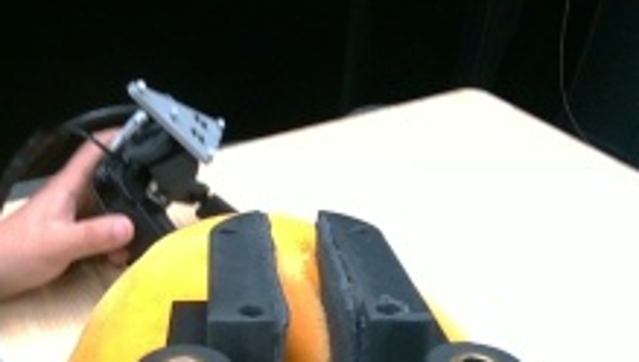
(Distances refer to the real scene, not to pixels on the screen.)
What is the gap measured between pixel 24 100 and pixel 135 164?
3.340 feet

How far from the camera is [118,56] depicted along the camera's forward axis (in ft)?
4.40

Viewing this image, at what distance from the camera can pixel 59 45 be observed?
4.142 feet

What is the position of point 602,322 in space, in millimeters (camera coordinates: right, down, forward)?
(198, 101, 473)

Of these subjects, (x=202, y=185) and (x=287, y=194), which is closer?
(x=202, y=185)

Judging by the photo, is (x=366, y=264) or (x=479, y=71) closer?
(x=366, y=264)

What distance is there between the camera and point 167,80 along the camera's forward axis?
1427mm

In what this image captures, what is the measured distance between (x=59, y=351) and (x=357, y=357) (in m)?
0.37

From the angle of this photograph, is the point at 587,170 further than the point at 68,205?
Yes

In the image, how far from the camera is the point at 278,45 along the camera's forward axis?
60.57 inches

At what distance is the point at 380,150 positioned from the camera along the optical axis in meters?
0.66

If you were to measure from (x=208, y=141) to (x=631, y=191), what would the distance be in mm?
417

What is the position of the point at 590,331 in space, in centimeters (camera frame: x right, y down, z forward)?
(18.8, 10.6, 46.6)

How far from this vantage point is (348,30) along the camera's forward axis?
1.63 metres

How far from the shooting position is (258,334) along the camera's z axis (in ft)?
0.25

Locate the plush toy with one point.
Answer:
[129, 340]

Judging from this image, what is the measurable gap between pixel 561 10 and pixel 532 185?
1211 mm

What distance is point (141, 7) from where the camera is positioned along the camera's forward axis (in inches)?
51.91
